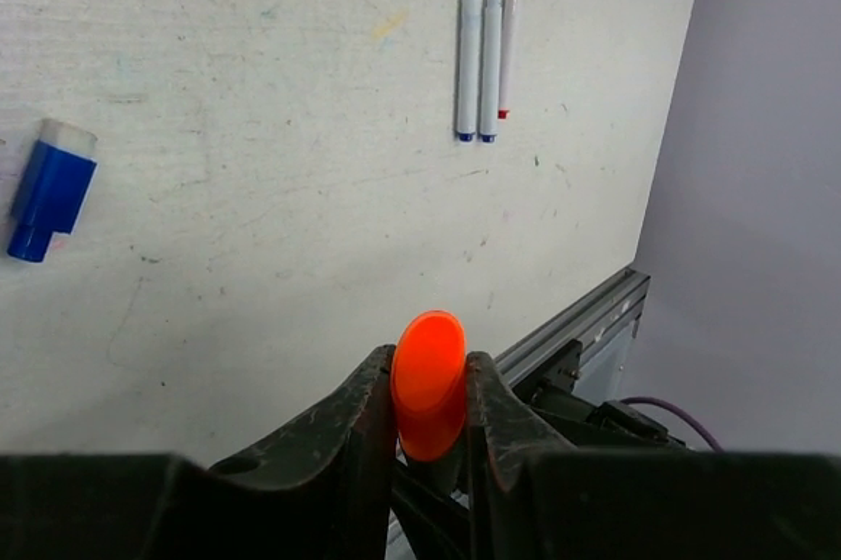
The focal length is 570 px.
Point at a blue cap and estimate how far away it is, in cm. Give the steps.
Position in the image: (50, 186)
Edge pixels: (25, 260), (74, 128)
Size in pixels = √((74 − 25)² + (260 − 128)²) = 141 px
Physical size ≈ 4.0 cm
Distance from the camera = focal length × physical size / size in pixels = 570 × 4.0 / 141 = 16.2 cm
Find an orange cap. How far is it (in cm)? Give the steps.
Position in the image: (431, 367)
Edge pixels: (390, 386), (464, 386)
Size in pixels = 464 − 390 = 74 px
Physical size ≈ 1.5 cm
Distance from the camera = focal length × physical size / size in pixels = 570 × 1.5 / 74 = 11.6 cm
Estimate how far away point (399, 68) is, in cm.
26.3
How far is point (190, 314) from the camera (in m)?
0.22
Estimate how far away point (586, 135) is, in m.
0.45
